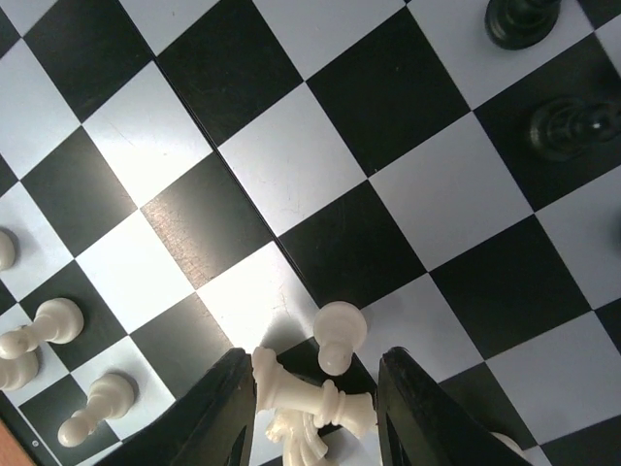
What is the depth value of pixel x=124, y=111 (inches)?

Approx. 4.5 in.

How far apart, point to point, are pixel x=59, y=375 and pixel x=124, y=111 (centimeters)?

Approx. 10.0 cm.

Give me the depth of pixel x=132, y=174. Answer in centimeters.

Approx. 11.8 cm.

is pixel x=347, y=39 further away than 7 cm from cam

Yes.

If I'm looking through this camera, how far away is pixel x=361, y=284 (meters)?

Approx. 0.111 m.

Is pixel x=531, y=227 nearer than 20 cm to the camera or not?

Yes.

